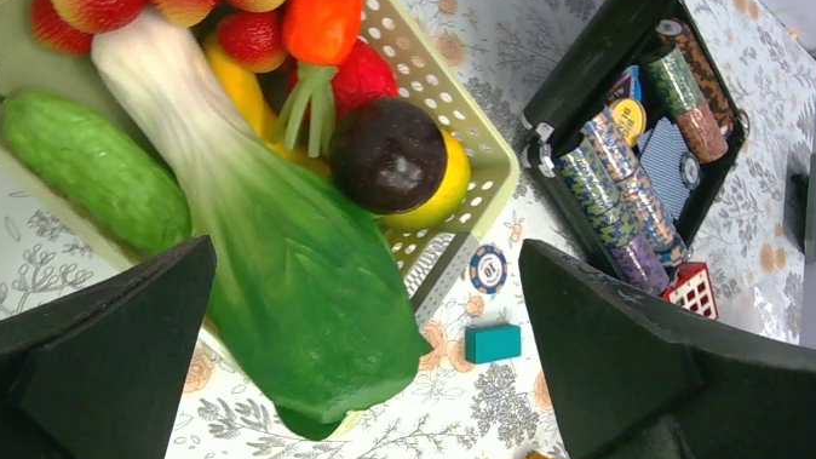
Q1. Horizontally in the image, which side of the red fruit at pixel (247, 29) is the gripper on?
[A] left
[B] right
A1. B

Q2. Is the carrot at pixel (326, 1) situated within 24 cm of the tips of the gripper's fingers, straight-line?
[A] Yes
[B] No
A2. A

